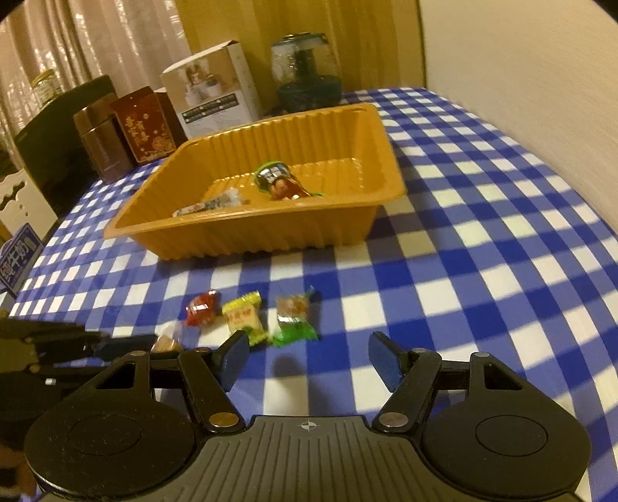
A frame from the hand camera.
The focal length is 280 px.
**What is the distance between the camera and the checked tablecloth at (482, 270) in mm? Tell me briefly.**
194 mm, roughly.

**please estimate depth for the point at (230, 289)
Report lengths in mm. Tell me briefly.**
Close to 234 mm.

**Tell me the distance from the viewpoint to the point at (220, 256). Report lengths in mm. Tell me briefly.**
Depth: 266 mm.

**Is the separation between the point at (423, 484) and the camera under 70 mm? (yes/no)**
Yes.

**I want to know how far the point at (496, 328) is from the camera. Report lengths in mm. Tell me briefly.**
Roughly 160 mm.

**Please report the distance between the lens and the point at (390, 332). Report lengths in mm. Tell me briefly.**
It's roughly 180 mm from the lens.

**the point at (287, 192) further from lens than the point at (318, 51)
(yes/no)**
No.

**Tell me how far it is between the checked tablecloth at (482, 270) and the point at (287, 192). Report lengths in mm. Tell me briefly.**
It's about 183 mm.

